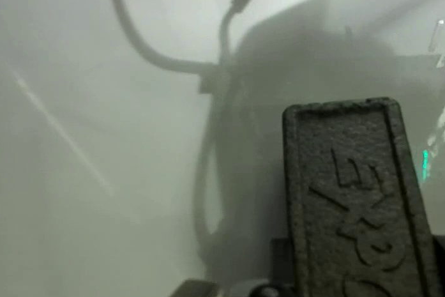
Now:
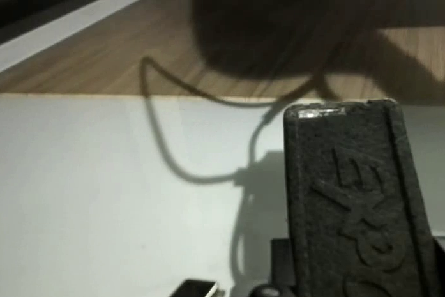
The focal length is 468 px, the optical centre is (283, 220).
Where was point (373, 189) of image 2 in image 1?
moved
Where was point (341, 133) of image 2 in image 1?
moved
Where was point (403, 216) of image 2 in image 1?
moved
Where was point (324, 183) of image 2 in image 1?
moved
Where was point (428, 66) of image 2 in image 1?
out of view
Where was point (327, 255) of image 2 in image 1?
moved
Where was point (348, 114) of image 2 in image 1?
moved
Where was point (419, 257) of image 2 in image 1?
on the gripper
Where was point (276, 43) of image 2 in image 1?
out of view
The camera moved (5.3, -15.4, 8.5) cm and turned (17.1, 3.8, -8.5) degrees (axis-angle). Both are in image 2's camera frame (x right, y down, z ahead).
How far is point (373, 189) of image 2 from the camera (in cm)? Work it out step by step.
In image 1: it moved, so can't triangulate
Depth ≈ 16.9 cm
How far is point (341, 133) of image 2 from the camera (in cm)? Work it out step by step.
In image 1: it moved, so can't triangulate
Depth ≈ 18.2 cm
